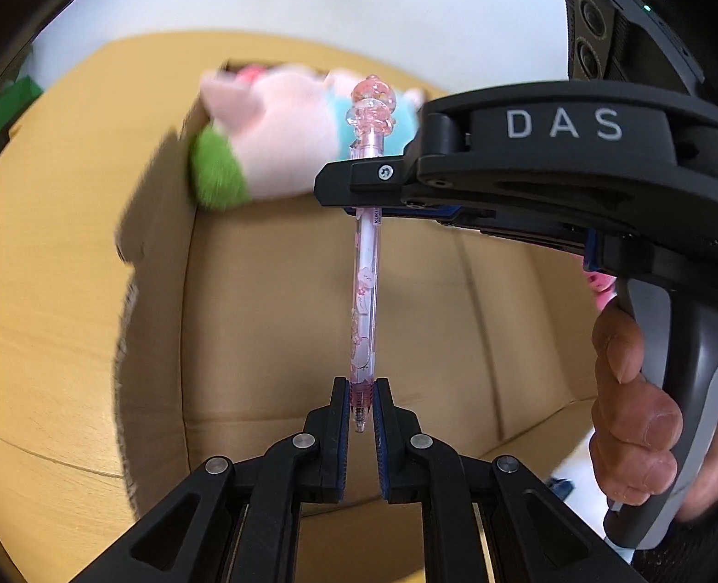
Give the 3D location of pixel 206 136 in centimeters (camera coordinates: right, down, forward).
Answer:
(-9.4, -9.9, 13.8)

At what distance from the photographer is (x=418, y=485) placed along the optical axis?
0.196ft

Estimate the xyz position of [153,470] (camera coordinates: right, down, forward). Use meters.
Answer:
(-0.093, 0.078, 0.081)

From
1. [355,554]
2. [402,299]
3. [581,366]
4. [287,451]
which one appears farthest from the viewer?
[581,366]

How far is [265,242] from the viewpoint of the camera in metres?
0.200

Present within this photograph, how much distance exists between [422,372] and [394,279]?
0.267 feet

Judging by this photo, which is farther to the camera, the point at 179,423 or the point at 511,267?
the point at 511,267

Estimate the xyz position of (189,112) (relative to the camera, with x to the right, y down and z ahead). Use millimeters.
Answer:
(-105, -114, 126)

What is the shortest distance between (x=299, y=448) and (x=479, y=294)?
26.2cm

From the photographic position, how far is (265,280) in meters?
0.189

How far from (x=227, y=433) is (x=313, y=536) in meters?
0.078

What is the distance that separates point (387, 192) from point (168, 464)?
16.2cm

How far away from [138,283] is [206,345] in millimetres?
69

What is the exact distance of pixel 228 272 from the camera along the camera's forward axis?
0.589 ft

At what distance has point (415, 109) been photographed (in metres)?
0.208

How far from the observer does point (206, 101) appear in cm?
11.2

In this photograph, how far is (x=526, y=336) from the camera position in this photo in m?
0.297

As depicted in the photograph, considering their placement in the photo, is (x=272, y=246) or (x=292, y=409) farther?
(x=272, y=246)

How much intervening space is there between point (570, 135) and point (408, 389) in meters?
0.198

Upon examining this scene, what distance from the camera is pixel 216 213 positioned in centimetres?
19.1

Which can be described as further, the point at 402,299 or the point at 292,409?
the point at 402,299

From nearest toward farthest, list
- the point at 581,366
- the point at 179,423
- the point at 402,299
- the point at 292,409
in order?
the point at 179,423 → the point at 292,409 → the point at 402,299 → the point at 581,366

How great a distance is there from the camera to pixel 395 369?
20.5 cm
